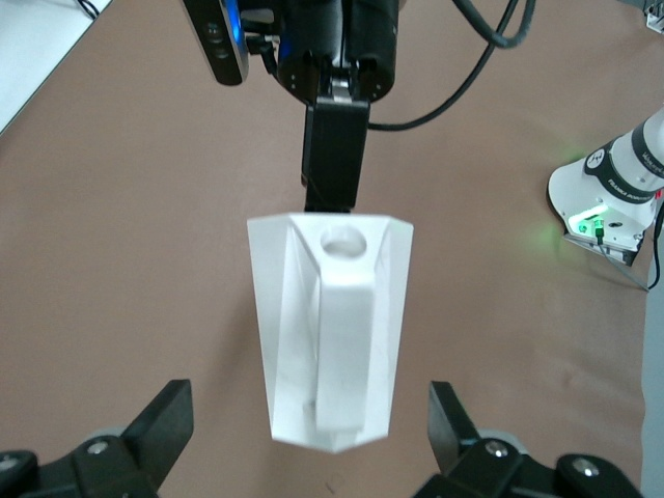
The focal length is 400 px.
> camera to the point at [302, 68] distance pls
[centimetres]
Roughly 25 cm.
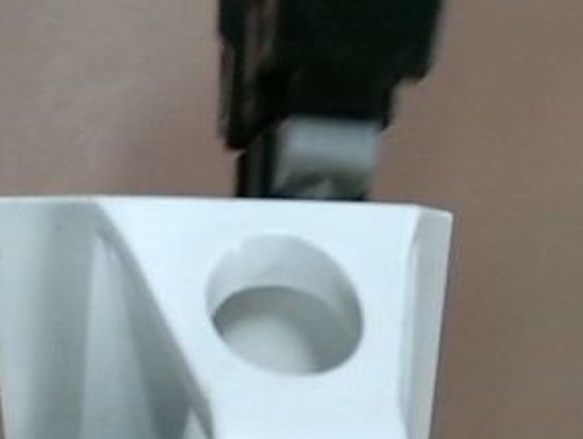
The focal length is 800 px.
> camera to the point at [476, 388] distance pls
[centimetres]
Roughly 62 cm.
